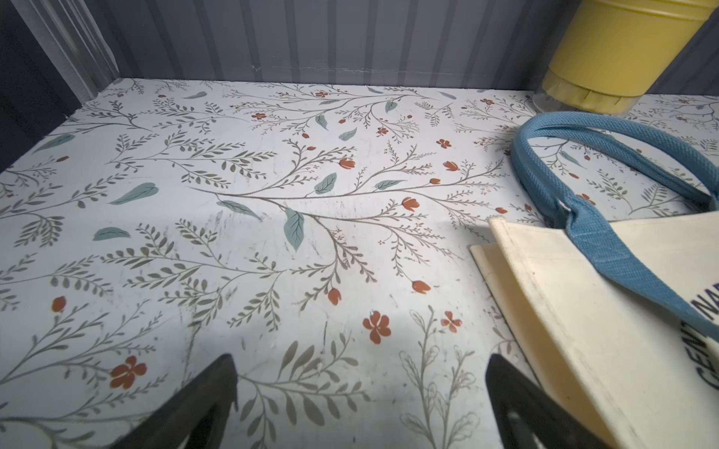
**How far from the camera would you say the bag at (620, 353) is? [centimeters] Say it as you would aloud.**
Thirteen centimetres

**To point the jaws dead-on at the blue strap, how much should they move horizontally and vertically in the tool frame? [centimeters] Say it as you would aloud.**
Right sixteen centimetres and up one centimetre

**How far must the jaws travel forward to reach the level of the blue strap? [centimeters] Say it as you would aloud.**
Eleven centimetres

